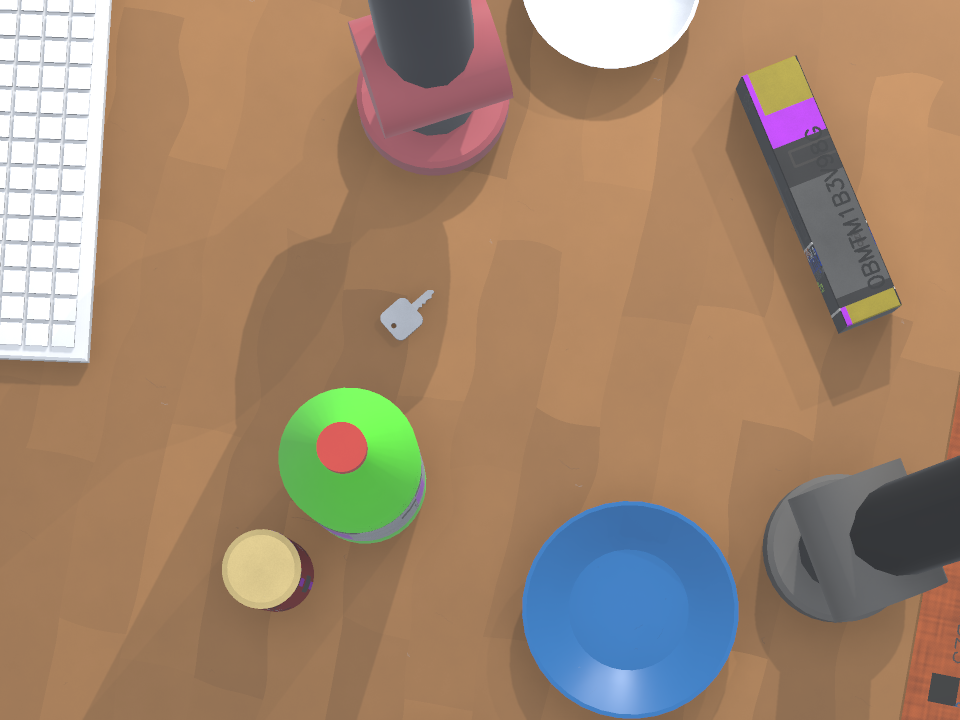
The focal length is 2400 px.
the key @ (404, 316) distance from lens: 5.7 ft
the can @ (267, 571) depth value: 5.2 ft
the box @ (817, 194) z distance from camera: 5.7 ft
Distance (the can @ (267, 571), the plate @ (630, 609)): 0.9 ft
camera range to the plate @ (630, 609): 5.7 ft
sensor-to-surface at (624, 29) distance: 5.8 ft
